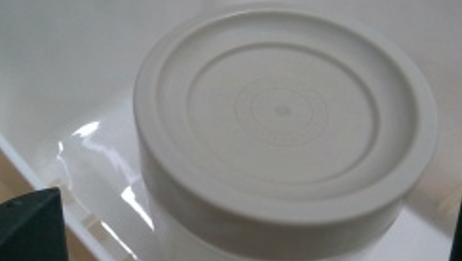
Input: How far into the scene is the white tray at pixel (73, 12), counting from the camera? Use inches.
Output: 7.0 inches
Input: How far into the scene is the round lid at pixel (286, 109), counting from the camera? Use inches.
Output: 4.5 inches
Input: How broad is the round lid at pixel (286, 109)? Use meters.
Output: 0.077 meters
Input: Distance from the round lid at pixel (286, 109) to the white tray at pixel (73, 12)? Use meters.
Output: 0.116 meters
